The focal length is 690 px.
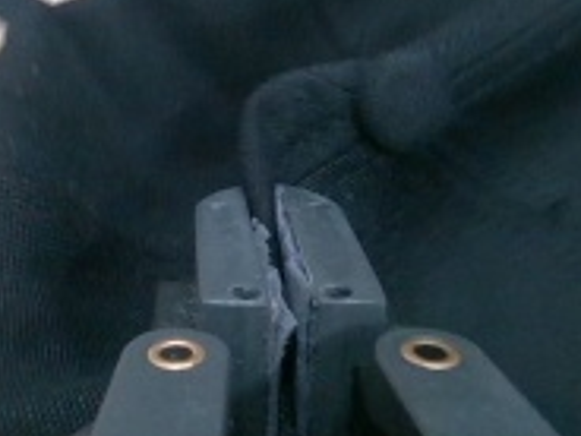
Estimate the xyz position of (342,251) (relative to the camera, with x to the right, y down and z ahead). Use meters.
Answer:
(0.007, 0.004, 0.095)

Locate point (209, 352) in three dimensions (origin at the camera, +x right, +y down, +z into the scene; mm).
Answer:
(-9, 15, 74)

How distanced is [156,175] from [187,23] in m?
0.049

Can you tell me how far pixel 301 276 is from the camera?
90 mm

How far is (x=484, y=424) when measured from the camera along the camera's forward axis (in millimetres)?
66

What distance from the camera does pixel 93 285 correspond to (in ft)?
0.516

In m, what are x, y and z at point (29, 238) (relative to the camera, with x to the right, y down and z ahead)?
(-0.059, 0.005, 0.150)

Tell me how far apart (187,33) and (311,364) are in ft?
0.453

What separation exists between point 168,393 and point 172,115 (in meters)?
0.135

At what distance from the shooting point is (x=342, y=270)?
9.0 centimetres

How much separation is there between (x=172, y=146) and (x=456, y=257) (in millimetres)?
82

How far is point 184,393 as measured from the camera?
0.067 metres

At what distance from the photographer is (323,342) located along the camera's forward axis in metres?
0.084

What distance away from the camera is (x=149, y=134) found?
0.187 m

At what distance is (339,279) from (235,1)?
0.135 meters

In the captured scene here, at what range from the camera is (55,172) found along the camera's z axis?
0.540ft

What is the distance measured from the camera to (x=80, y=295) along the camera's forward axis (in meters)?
0.153
